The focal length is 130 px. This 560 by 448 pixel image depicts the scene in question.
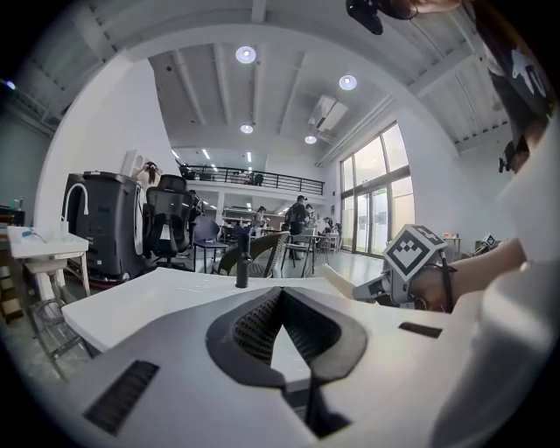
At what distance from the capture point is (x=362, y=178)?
4.358 meters

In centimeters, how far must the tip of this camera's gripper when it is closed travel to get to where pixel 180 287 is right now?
41.6

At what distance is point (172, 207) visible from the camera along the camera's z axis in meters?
1.160

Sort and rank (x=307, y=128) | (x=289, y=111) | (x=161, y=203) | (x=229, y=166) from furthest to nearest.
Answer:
1. (x=229, y=166)
2. (x=307, y=128)
3. (x=289, y=111)
4. (x=161, y=203)

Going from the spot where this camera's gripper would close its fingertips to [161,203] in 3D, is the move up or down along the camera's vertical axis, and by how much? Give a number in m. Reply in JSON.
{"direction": "up", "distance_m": 0.262}

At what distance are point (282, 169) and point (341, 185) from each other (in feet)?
9.685

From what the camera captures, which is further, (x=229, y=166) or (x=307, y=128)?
(x=229, y=166)

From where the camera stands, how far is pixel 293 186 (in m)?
6.382

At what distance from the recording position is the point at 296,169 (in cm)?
638.0

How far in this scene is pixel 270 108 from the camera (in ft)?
14.670

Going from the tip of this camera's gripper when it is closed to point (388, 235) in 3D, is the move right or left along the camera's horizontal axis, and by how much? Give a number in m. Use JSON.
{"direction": "right", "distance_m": 3.147}

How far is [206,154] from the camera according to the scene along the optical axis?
545.2 centimetres

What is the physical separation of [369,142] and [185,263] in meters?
6.259

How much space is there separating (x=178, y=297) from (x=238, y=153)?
6.943 m

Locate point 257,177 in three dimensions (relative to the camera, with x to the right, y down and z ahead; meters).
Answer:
(-1.114, -2.245, 6.138)

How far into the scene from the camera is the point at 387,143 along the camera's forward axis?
10.201ft

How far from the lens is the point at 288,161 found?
6.283m

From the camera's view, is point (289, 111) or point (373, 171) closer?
point (373, 171)

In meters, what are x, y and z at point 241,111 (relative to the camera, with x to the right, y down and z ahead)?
(-1.720, -4.978, 4.697)

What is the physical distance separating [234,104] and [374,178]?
20.457 feet

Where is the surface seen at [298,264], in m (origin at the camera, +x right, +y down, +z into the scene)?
(0.369, 0.844, 2.611)

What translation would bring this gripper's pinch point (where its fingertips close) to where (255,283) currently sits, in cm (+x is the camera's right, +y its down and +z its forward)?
(-10.2, 16.8, 34.2)

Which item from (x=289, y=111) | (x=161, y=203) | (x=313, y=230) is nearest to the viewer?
(x=161, y=203)

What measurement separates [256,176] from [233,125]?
9.246ft

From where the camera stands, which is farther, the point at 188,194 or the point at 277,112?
the point at 277,112

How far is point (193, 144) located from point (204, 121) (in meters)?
1.243

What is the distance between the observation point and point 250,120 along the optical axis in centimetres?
518.6
